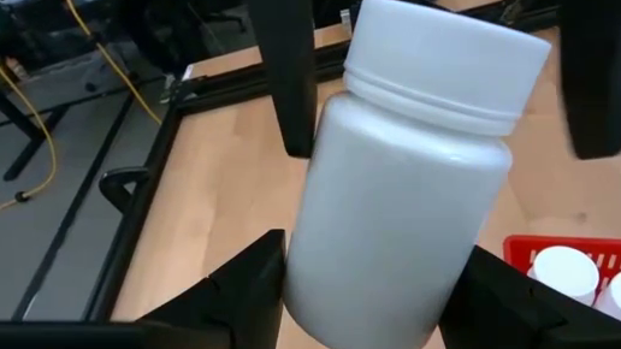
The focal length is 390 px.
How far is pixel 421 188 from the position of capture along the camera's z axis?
7.2 cm

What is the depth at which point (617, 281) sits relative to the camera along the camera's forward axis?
9.24 inches

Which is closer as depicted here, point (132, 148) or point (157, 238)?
point (157, 238)

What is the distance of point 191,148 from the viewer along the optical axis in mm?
602

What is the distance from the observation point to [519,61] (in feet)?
0.223

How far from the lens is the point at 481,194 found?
0.075m

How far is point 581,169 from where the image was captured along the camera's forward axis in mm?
387

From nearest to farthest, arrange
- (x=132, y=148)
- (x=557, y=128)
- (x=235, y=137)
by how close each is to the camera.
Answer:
(x=557, y=128) < (x=235, y=137) < (x=132, y=148)

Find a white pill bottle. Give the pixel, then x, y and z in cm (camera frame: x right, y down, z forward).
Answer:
[403,189], at (1.7, 0.3, 7.2)

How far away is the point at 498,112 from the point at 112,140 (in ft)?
9.787

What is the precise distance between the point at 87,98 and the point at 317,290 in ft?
12.450

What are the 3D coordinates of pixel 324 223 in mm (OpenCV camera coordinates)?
(3, 10, 83)

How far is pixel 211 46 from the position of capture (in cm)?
299.0

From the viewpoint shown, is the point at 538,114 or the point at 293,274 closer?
the point at 293,274

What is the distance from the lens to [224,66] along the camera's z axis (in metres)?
0.750

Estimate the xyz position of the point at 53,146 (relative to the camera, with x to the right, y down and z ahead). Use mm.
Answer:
(-1915, -210, 2875)

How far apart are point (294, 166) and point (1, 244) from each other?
2464 mm
